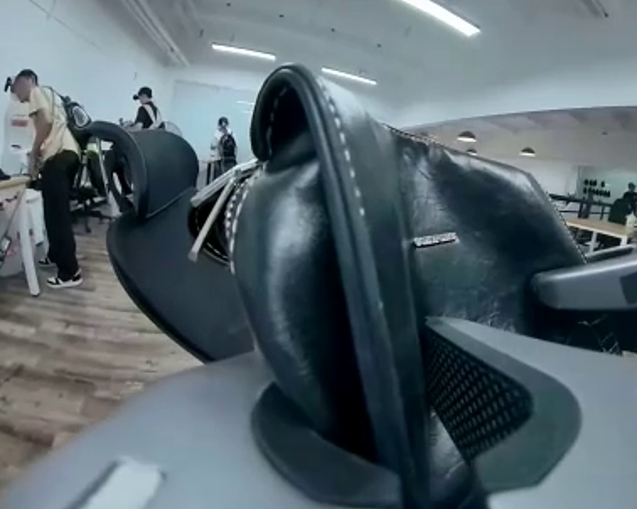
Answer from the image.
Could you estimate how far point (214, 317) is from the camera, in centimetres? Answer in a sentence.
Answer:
In camera coordinates, point (214, 317) has a depth of 47.1 cm.
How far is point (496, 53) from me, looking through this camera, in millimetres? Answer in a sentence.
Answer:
Point (496, 53) lies at roughly 2403 mm from the camera.
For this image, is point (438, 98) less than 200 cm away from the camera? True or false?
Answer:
false
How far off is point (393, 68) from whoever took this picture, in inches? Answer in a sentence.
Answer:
Point (393, 68) sits 182.2 in from the camera.
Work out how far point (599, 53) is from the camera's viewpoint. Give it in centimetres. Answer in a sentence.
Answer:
The z-distance from the camera to point (599, 53) is 106.7 cm.
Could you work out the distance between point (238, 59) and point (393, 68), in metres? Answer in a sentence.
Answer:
The 3D distance between point (238, 59) and point (393, 68) comes to 3.560 m.
